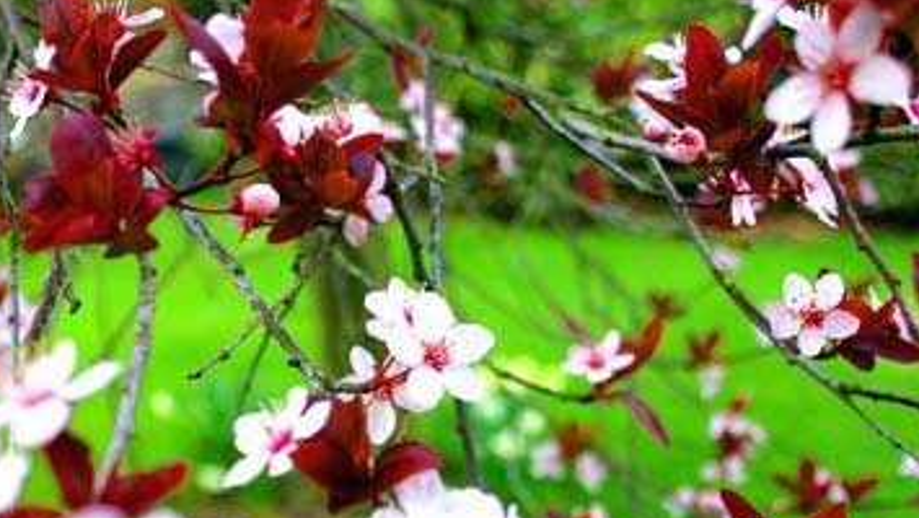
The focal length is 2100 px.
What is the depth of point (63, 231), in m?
0.346
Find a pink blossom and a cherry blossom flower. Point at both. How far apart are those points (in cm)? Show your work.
Pink blossom: at (840, 76), depth ≈ 32.6 cm
Cherry blossom flower: at (42, 397), depth ≈ 31.5 cm
Offset across the image ≈ 13.2 cm
Depth offset = 32.6 − 31.5 = 1.1 cm
Straight-line distance = √(offset across the image² + depth offset²) = √(13.2² + 1.1²) = 13.2 cm
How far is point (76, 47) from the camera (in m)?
0.375
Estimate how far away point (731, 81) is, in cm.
38.4
